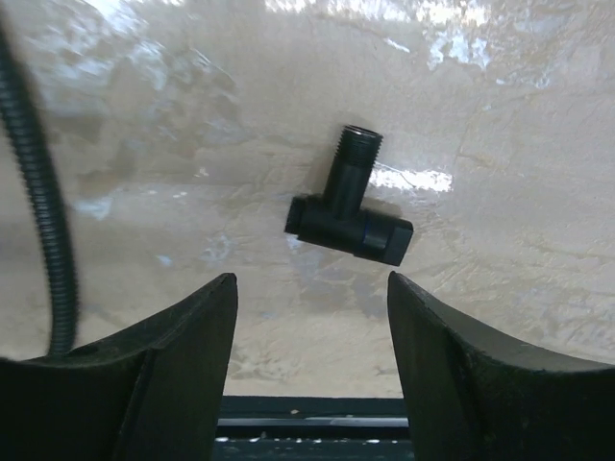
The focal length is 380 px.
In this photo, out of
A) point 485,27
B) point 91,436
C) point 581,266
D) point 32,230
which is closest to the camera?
point 91,436

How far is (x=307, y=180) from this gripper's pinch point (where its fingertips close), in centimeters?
6.9

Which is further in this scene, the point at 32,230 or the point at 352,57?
the point at 32,230

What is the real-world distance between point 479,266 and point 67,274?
0.785ft

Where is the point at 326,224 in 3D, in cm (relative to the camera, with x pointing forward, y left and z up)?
(19.2, -0.6, 0.6)

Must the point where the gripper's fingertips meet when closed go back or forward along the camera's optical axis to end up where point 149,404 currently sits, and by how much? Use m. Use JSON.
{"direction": "back", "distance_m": 0.078}

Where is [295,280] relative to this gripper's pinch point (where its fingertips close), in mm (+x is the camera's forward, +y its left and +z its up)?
(77, 10, -9)

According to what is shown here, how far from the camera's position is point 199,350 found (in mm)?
101

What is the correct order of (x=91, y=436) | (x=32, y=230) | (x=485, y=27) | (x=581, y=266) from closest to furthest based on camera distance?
(x=91, y=436)
(x=485, y=27)
(x=32, y=230)
(x=581, y=266)

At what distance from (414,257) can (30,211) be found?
21.5cm

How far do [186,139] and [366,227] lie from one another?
0.101 metres

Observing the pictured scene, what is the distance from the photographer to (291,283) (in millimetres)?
227

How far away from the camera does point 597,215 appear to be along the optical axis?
21.3cm

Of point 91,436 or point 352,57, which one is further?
point 352,57

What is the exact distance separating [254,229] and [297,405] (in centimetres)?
14.2

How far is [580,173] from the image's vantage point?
202mm

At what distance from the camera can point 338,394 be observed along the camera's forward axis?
0.268m

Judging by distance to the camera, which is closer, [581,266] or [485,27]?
[485,27]

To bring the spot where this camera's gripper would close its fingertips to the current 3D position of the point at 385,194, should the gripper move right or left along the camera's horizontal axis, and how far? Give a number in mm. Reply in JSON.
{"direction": "right", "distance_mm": 40}

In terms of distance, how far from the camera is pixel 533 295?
0.236 m

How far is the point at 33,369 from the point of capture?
0.042 metres

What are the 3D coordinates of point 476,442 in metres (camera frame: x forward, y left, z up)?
(0.070, -0.030, -0.039)

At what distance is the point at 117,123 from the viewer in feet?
0.605

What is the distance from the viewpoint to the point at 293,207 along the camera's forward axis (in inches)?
7.69

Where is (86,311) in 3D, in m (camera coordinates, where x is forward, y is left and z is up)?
(0.231, 0.141, -0.046)

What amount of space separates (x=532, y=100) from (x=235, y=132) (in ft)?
0.486
